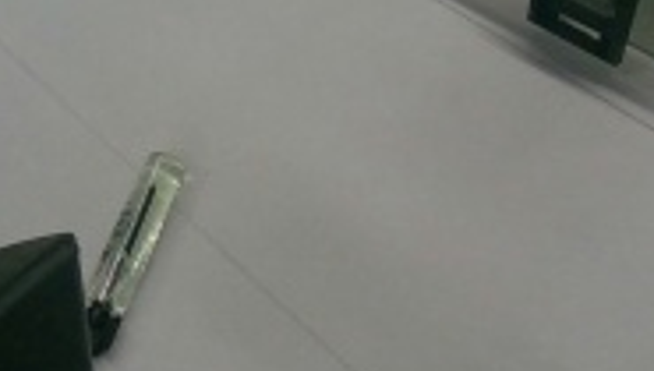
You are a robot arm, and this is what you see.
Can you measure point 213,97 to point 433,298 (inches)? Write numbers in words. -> Three inches
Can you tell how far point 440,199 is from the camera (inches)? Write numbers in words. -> Seven inches
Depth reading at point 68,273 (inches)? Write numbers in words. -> Three inches
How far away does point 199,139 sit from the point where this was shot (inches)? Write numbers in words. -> Eight inches
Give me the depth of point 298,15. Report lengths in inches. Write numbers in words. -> Nine inches
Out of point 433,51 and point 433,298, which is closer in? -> Point 433,298
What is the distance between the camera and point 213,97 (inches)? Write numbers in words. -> Eight inches
